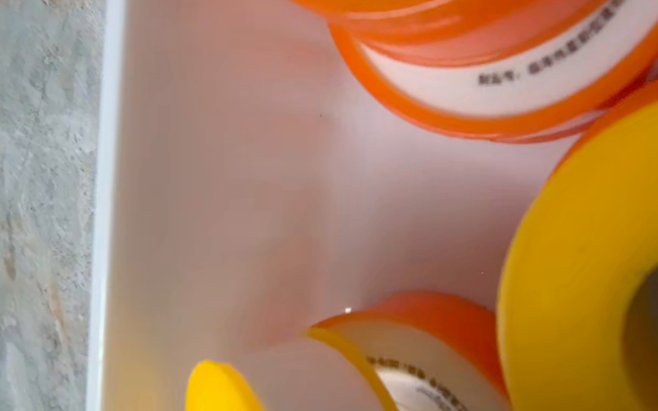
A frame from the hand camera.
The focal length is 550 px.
From this vantage point, how far off is pixel column 388, row 378? Answer in mm. No need to be exact. Tell me briefly.

Somewhere near 109 mm.

Pixel column 598, row 72 — depth? Answer in mm. No need to be exact. Tell me briefly.

87 mm or so.

How far off is pixel column 598, row 72 from pixel column 59, row 215? Answer in mm. No need to be exact. Tell me briefly.

Roughly 216 mm in a straight line.

How far apart are pixel column 606, row 359 and pixel column 470, row 201 in real space, point to point? Answer in mm. No need to be exact. Tell me briefly.

Approximately 59 mm.

From the camera's point of view, is pixel column 59, row 215 more than 510 mm away? Answer yes or no.

No.

